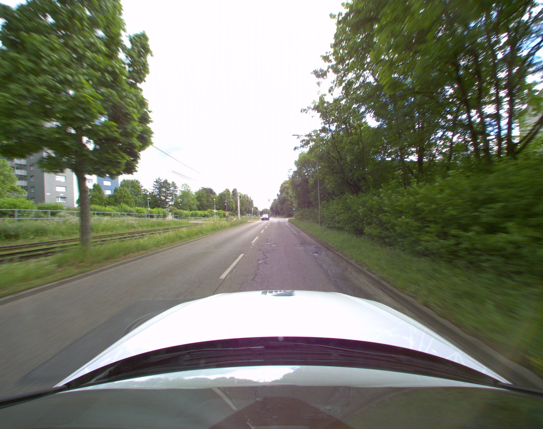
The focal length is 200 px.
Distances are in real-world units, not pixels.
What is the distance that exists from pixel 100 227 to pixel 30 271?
1600cm

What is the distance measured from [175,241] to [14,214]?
16109 mm

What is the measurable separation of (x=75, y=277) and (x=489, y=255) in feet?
30.6

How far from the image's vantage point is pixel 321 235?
36.6 feet

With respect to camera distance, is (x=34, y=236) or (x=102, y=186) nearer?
(x=34, y=236)

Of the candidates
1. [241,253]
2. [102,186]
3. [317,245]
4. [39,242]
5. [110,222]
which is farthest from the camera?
[102,186]

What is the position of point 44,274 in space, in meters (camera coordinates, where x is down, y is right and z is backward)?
(1.45, -5.53, -4.86)

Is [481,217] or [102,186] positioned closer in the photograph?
[481,217]

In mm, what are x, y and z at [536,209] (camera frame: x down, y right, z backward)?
(-75, 4882, -3800)

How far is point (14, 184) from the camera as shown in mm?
27443

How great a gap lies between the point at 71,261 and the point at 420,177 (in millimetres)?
14746

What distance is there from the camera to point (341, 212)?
1168 cm

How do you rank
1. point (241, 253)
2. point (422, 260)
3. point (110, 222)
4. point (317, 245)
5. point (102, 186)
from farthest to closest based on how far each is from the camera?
point (102, 186) → point (110, 222) → point (317, 245) → point (241, 253) → point (422, 260)

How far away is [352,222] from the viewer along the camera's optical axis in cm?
1056

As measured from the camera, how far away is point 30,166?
5250 cm

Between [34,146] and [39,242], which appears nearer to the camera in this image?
[34,146]

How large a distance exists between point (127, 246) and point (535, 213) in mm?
10802

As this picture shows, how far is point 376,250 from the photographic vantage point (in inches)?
252

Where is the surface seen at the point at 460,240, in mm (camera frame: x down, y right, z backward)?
(485, 3318, -3638)

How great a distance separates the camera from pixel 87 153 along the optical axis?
5.69m

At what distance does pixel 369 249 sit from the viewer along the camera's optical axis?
6591 millimetres

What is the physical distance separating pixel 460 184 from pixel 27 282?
10.3m

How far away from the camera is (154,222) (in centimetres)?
2566
